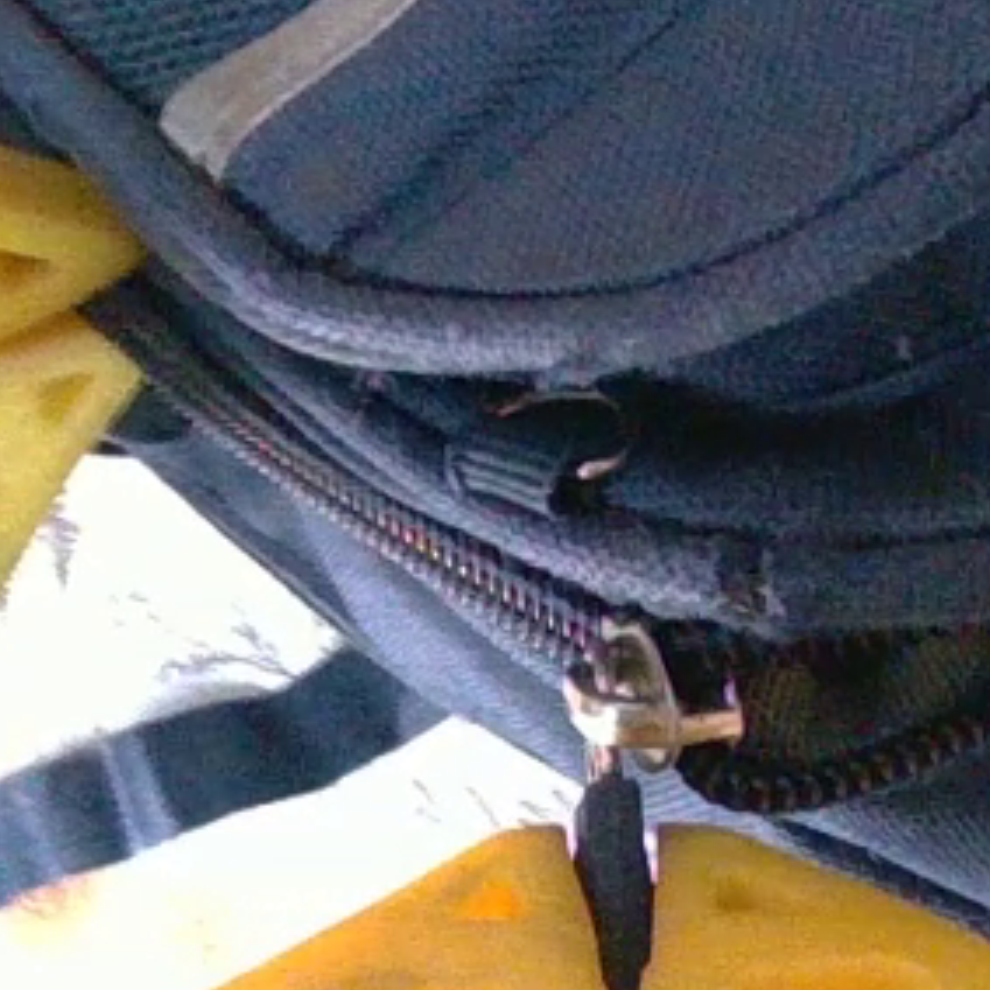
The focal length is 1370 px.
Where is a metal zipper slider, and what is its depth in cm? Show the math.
Position in the image: (620, 697)
Edge pixels: (578, 663), (709, 744)
Size in pixels = sqrt((709 - 578)**2 + (744 - 663)**2) = 154 px
Actual size ~ 1.1 cm
Depth = focal length * actual size / size in pixels = 1370 * 1.1 / 154 = 9.8 cm
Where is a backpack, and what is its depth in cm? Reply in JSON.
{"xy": [900, 148], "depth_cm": 8.6}
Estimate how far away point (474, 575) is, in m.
0.103
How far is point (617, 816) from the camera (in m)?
0.088
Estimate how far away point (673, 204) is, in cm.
8.9
